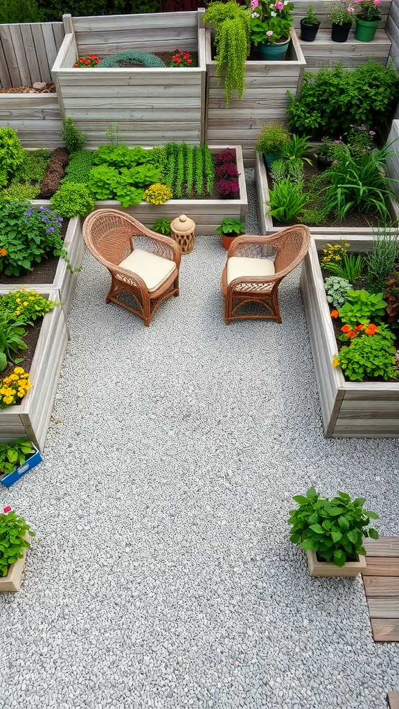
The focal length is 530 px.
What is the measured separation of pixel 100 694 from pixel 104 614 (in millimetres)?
408

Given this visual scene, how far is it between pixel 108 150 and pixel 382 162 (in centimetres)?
288

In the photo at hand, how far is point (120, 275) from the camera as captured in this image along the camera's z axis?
180 inches

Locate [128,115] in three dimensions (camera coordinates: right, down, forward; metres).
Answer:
(-0.76, -2.55, 5.67)

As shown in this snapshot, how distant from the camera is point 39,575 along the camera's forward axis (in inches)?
131

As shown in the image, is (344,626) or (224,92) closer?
(344,626)

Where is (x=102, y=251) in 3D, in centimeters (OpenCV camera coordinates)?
(-86, -91, 472)

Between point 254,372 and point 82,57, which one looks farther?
point 82,57

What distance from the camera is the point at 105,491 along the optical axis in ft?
12.2

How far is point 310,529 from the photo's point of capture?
3115 mm

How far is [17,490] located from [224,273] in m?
2.48

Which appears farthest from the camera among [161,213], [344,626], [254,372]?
[161,213]

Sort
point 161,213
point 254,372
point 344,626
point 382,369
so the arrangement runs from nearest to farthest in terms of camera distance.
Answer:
point 344,626, point 382,369, point 254,372, point 161,213

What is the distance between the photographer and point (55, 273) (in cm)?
473

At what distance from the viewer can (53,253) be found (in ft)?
15.6

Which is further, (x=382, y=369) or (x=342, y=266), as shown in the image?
(x=342, y=266)

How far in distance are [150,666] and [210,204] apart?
4.09 meters

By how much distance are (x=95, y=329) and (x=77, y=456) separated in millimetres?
1323

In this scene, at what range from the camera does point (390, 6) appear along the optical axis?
5.97 m

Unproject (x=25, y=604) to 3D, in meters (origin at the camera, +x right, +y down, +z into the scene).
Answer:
(-1.05, 1.50, 3.20)

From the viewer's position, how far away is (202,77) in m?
5.38

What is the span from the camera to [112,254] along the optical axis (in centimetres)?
486

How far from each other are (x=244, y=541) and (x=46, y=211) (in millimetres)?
3375
